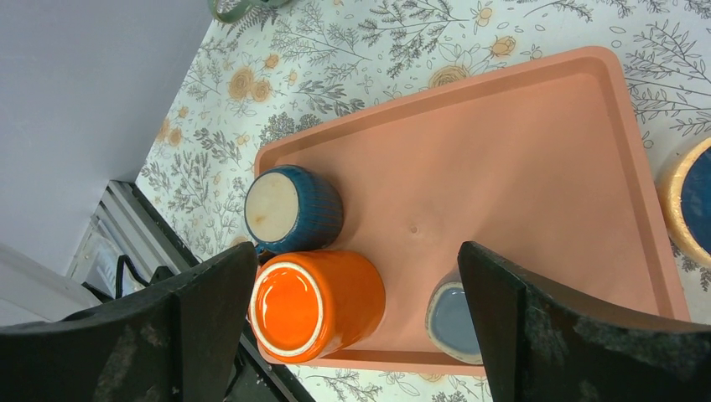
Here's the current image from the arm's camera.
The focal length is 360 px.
Taking x to grow rightward, would the offset dx = x_object - x_centre for the salmon-pink rectangular plastic tray at x=520, y=167 be positive or negative? Format: JSON

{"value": "positive"}

If y increases upward from the bottom of the image, is the y of the dark blue ribbed mug at x=293, y=209 minus the y of the glossy orange mug at x=314, y=306 negative or positive? Format: JSON

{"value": "positive"}

If the grey-blue mug at x=457, y=322 started tipping sideways toward the glossy orange mug at x=314, y=306, which side of the grey-blue mug at x=457, y=322, left or right as the camera sees it, would need a brace? Format: JSON

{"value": "left"}

If the photo is cropped starting at the lower edge, would the dark blue ribbed mug at x=293, y=209 be removed before the glossy orange mug at x=314, y=306? Format: JSON

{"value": "no"}

If only the right half of the picture were blacked out, would the salmon-pink rectangular plastic tray at x=520, y=167 be mostly blacked out too? Format: JSON

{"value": "yes"}

Suppose the image were accidentally flipped horizontally. Would the grey-blue mug at x=457, y=322 then show up to the right or left of the dark blue ribbed mug at x=293, y=209? Format: JSON

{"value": "left"}

